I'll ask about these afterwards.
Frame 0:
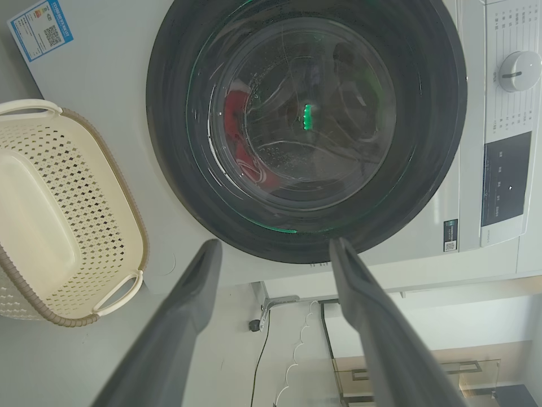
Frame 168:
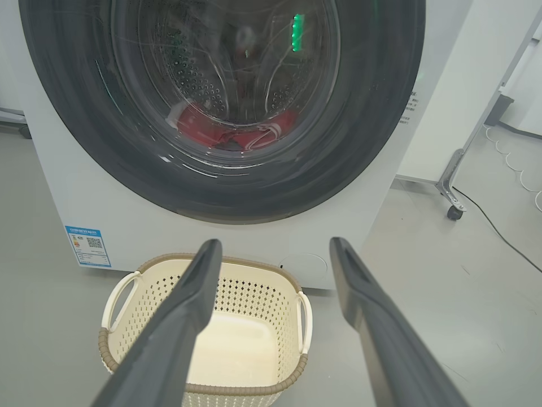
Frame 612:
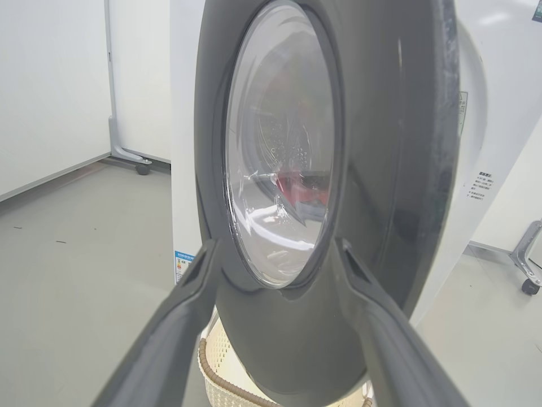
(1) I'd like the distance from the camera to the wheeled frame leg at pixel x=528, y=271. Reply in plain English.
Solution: Depth: 101.1 cm.
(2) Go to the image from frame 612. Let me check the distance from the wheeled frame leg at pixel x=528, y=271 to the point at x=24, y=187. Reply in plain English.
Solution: Somewhere around 186.5 cm.
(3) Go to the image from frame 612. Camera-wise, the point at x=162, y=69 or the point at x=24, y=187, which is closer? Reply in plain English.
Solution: The point at x=24, y=187, by the look of it.
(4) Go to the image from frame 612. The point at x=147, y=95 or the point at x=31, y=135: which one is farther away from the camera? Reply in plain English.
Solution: The point at x=147, y=95 is further away.
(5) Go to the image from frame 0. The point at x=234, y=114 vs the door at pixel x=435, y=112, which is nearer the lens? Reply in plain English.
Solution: I'd say the door at pixel x=435, y=112.
